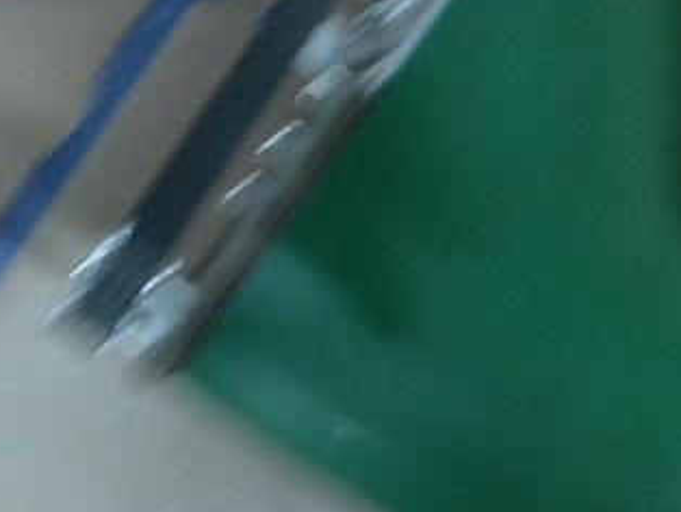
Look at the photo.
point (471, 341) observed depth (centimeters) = 22
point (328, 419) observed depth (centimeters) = 22
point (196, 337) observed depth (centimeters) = 21
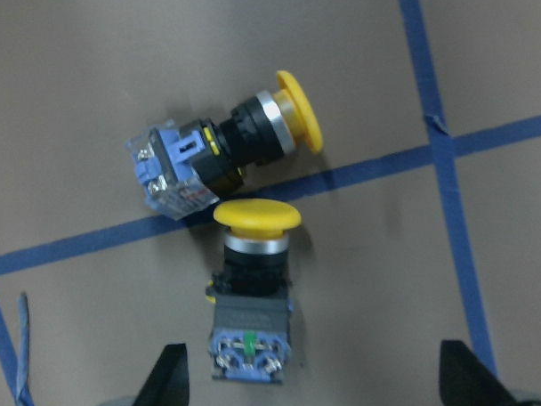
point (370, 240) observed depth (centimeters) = 21
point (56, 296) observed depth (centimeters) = 21
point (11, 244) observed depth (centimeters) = 21
